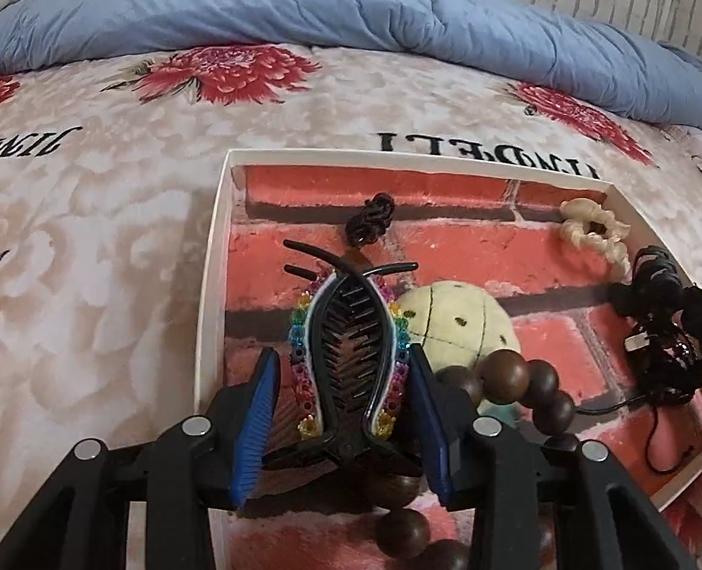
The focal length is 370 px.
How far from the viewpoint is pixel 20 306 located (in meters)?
0.151

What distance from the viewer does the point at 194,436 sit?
0.072 m

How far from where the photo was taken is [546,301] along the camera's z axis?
0.681 feet

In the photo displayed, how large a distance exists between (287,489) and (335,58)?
561 millimetres

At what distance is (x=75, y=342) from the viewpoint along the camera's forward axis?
147mm

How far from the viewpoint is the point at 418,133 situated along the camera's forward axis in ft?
1.113

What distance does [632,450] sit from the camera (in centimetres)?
14.4

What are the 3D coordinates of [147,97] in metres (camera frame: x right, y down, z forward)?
(-0.235, -0.215, 0.347)

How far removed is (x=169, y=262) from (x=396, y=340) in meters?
0.138

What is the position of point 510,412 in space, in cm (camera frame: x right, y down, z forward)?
(6.7, 5.4, 14.2)

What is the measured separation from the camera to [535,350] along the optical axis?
18.2 centimetres

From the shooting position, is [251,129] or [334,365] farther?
[251,129]

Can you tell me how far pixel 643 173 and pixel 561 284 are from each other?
13.61 inches

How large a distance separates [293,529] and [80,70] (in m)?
0.701

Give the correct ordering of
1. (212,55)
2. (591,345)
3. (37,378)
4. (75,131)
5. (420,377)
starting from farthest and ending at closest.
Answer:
(212,55) → (75,131) → (591,345) → (37,378) → (420,377)

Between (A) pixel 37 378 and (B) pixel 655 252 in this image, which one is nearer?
(A) pixel 37 378

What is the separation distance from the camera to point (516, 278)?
21.6 cm

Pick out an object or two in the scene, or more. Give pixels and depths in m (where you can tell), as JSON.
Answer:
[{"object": "white tray", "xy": [214, 304]}, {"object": "brown wooden bead bracelet", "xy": [516, 376]}, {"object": "black hair clip", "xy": [350, 358], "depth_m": 0.117}, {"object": "rolled blue duvet", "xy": [341, 20], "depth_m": 0.501}, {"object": "red flower blanket", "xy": [38, 273], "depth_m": 0.167}, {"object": "small black knot", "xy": [371, 219], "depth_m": 0.201}]
